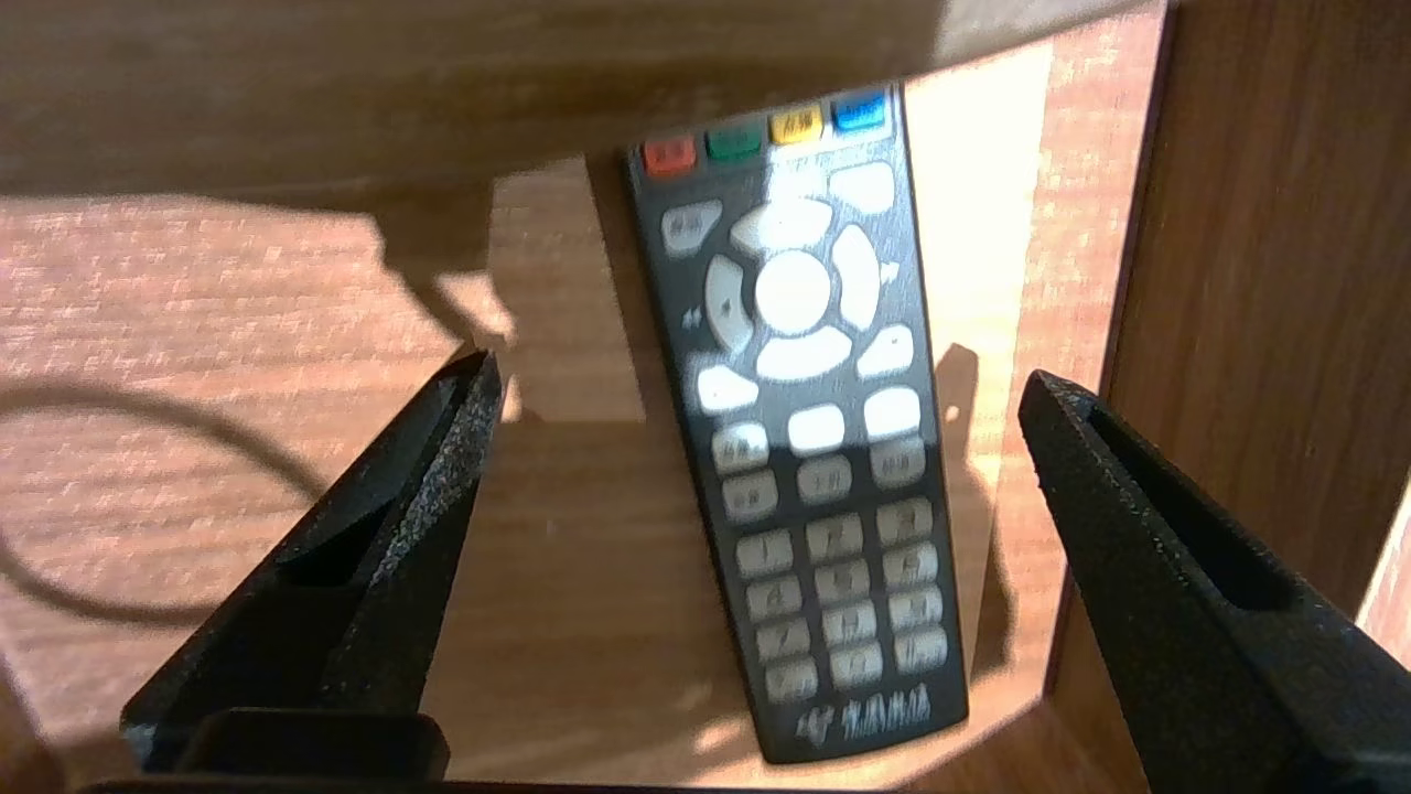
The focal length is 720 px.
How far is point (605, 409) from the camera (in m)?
0.15
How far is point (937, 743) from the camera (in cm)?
18.9
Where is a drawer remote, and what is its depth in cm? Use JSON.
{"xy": [817, 442], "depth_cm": 14.6}
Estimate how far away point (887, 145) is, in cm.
12.9
